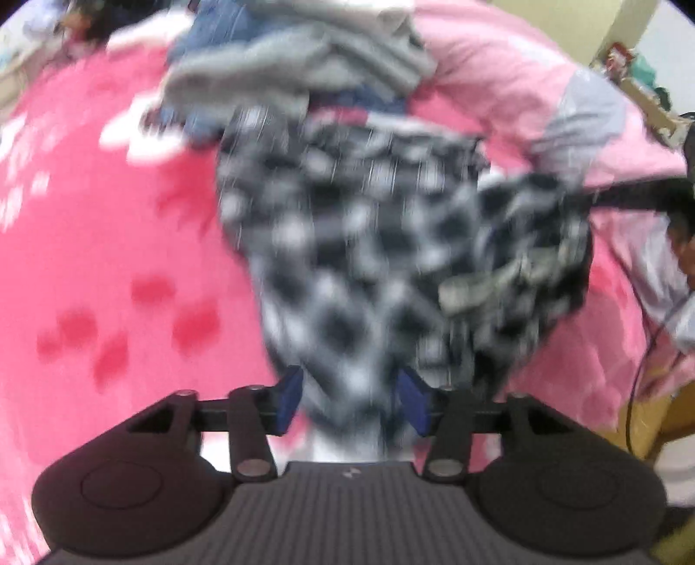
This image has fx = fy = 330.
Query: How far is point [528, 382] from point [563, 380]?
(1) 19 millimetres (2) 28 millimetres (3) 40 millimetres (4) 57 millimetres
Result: 4
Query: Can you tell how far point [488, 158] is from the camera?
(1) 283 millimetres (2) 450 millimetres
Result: 2
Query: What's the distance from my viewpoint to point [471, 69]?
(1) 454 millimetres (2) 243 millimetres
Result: 1
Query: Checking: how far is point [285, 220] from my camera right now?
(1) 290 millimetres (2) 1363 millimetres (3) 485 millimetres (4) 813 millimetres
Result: 1
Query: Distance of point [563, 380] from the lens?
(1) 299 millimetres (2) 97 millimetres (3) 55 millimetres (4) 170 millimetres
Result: 1
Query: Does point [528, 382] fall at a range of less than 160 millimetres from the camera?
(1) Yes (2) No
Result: 2
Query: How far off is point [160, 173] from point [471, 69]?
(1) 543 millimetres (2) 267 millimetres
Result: 1
